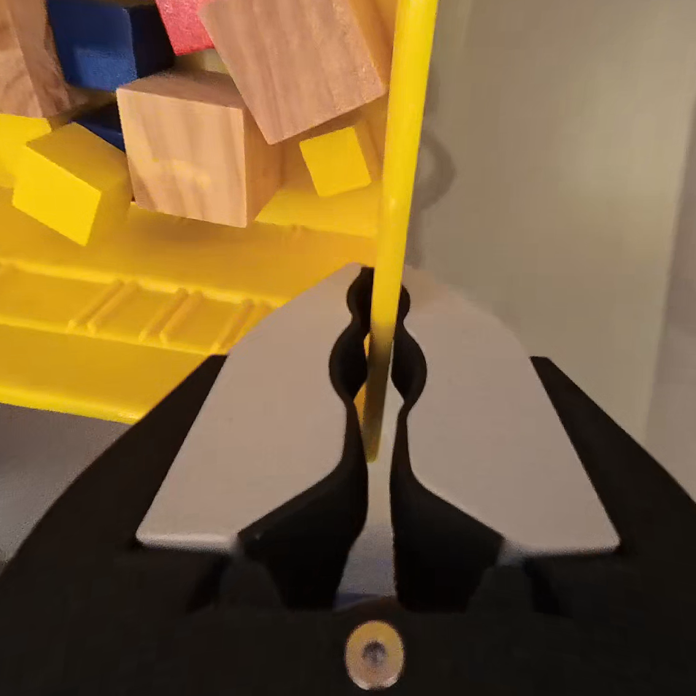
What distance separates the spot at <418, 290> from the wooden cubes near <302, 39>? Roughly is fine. 0.07 m
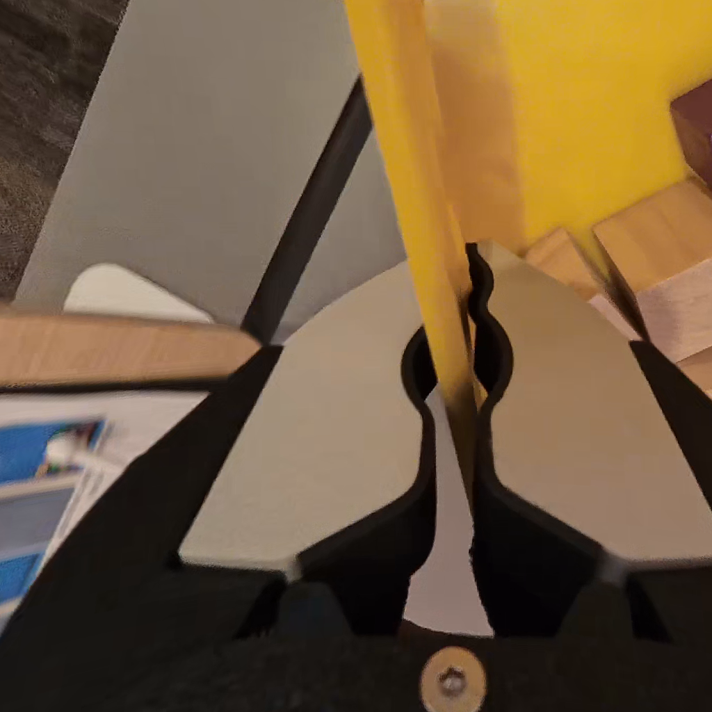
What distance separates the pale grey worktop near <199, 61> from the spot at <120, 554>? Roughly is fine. 0.39 m
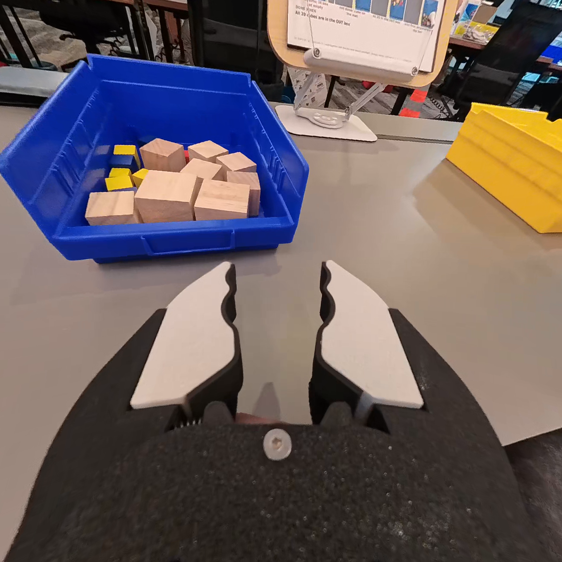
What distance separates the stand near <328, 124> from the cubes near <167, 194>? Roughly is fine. 0.47 m
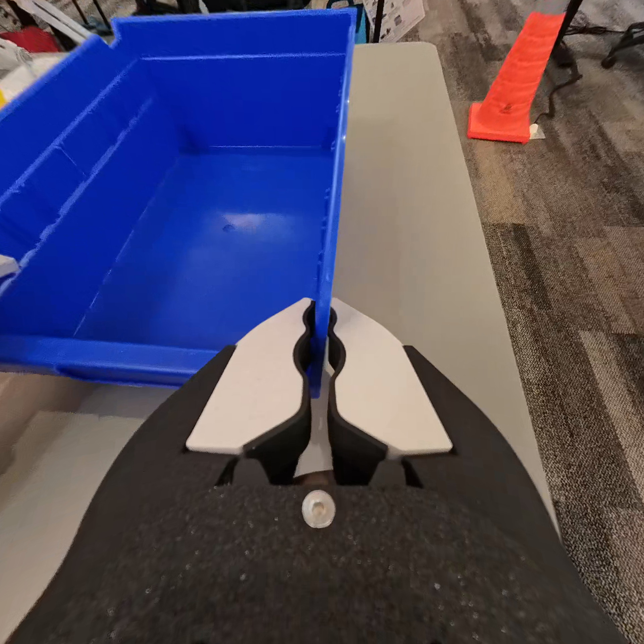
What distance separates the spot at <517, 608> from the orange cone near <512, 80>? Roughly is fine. 1.87 m
